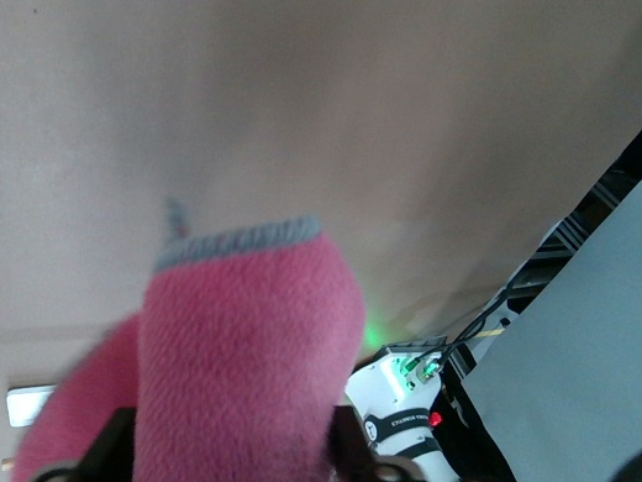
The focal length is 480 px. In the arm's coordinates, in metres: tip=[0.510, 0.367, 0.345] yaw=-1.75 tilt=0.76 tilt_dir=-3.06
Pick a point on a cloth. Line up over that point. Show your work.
Cloth: pixel (241, 359)
Going straight down, the gripper lands at: (147, 18)
Offset right in the picture ≈ 0.003 m
Offset up in the picture ≈ 0.050 m (measured in the arm's xy plane; from this camera angle, the point appears below the landing spot)
Picture right, in the arm's axes = (cos(yaw), sin(yaw)) = (cos(-1.75), sin(-1.75)) = (-0.178, -0.984)
Picture up, in the arm's axes = (-sin(yaw), cos(yaw)) = (0.984, -0.178)
Move = offset right × picture right + offset up × picture up = 0.003 × (-0.178, -0.984) + 0.050 × (0.984, -0.178) = (0.049, -0.012) m
New position = tip + move = (0.510, 0.367) + (0.049, -0.012) = (0.559, 0.355) m
Distance to move = √(0.049² + (-0.012)²) = 0.050 m
Lined up before moving (within 0.02 m)? 0.050 ≥ 0.02, so no
